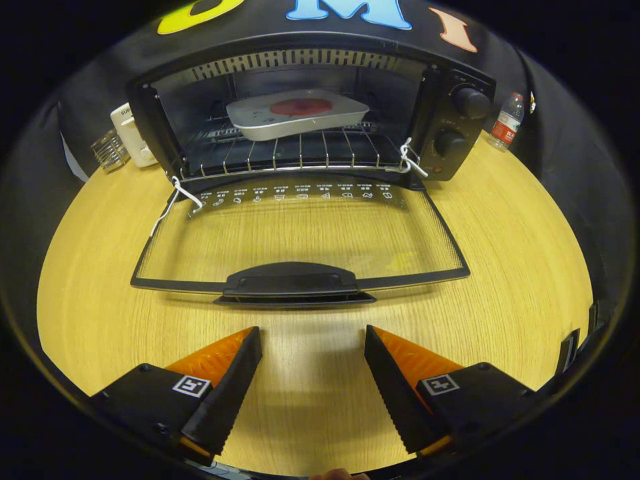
Measured from the camera, the wooden table at pixel [483, 280] is 15.9 cm away.
Measured from the camera, point [260, 209] is 22.4 cm away.
Measured from the camera, point [182, 330] is 14.0 cm away.
Measured from the camera, point [289, 230] is 20.4 cm away.
Measured from the camera, point [319, 309] is 15.7 cm away.
